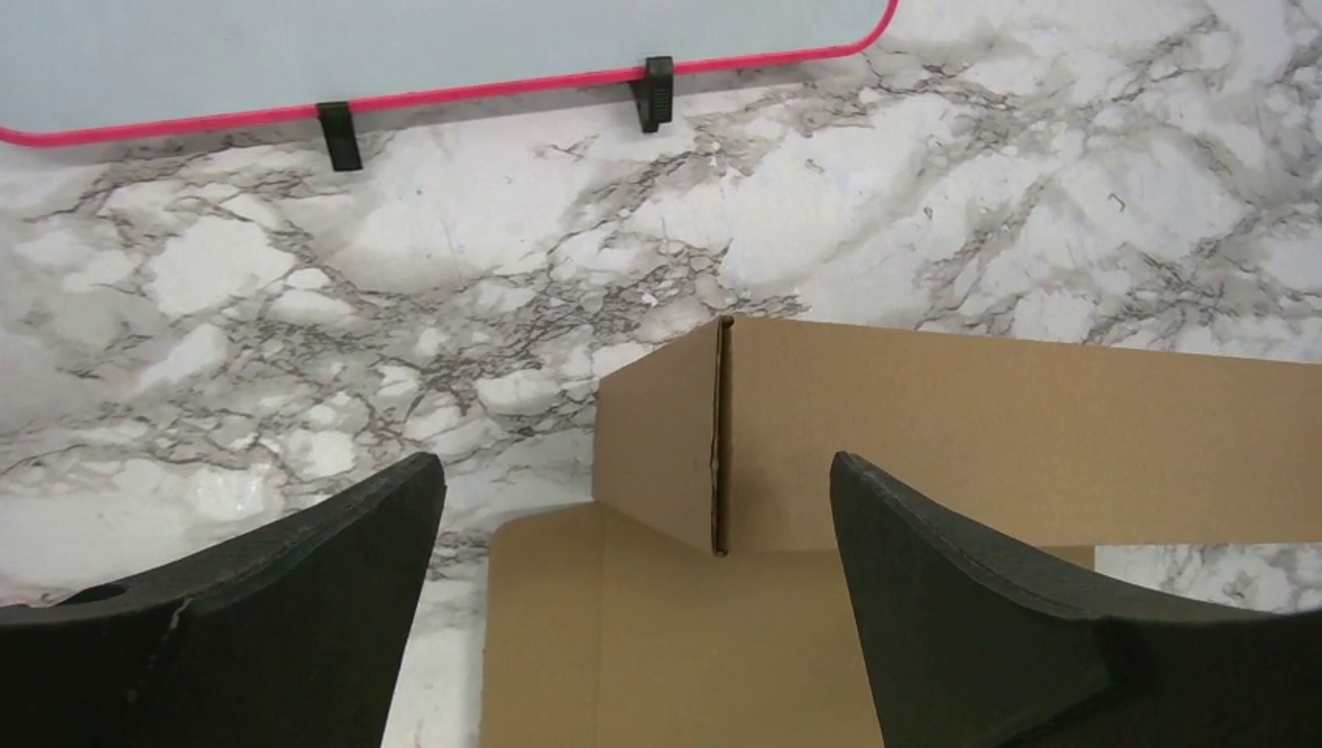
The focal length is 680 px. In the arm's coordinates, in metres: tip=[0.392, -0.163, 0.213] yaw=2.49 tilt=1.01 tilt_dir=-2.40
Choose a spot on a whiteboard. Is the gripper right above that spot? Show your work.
Whiteboard: pixel (113, 63)
Where the gripper would land: (540, 462)
Gap right in the picture ~ -0.171 m
Gap up in the picture ~ 0.152 m
Picture right, in the arm's axes = (cos(yaw), sin(yaw)) = (cos(2.49), sin(2.49)) = (-0.795, 0.606)
Picture up, in the arm's axes = (-sin(yaw), cos(yaw)) = (-0.606, -0.795)
Move = gap right * picture right + gap up * picture up = -0.171 * (-0.795, 0.606) + 0.152 * (-0.606, -0.795) = (0.044, -0.224) m
New position = tip + move = (0.392, -0.163) + (0.044, -0.224) = (0.436, -0.387) m
Length of the move = sqrt(0.044**2 + (-0.224)**2) = 0.228 m
Lined up (within 0.02 m)? 0.228 >= 0.02, so no
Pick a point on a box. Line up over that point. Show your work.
Box: pixel (672, 638)
Where the gripper would land: (540, 462)
Gap right in the picture ~ 0.069 m
Gap up in the picture ~ -0.091 m
Picture right, in the arm's axes = (cos(yaw), sin(yaw)) = (cos(2.49), sin(2.49)) = (-0.795, 0.606)
Picture up, in the arm's axes = (-sin(yaw), cos(yaw)) = (-0.606, -0.795)
Move = gap right * picture right + gap up * picture up = 0.069 * (-0.795, 0.606) + (-0.091) * (-0.606, -0.795) = (0.000, 0.114) m
New position = tip + move = (0.392, -0.163) + (0.000, 0.114) = (0.392, -0.049) m
Length of the move = sqrt(0.000**2 + 0.114**2) = 0.114 m
Lined up before the move (within 0.02 m)? 0.114 >= 0.02, so no
